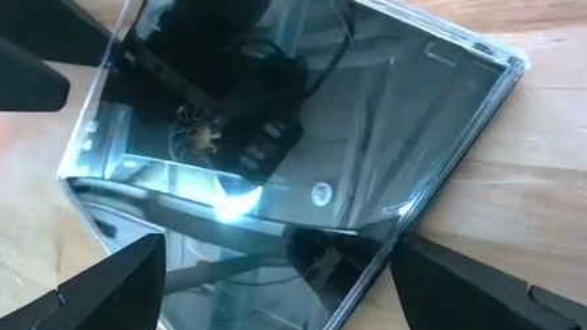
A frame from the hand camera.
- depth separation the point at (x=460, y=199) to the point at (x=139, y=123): 6 cm
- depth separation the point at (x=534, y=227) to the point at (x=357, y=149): 2 cm
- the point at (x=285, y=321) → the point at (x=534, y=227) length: 7 cm
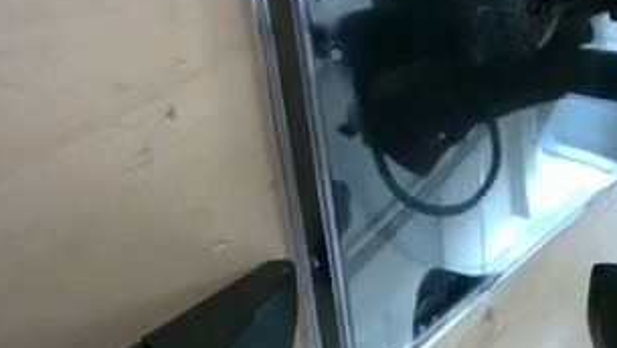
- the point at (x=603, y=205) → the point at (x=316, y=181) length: 13 cm
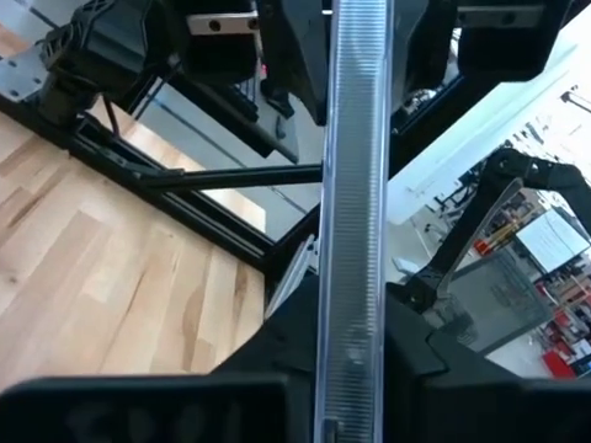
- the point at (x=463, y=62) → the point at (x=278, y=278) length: 47 cm
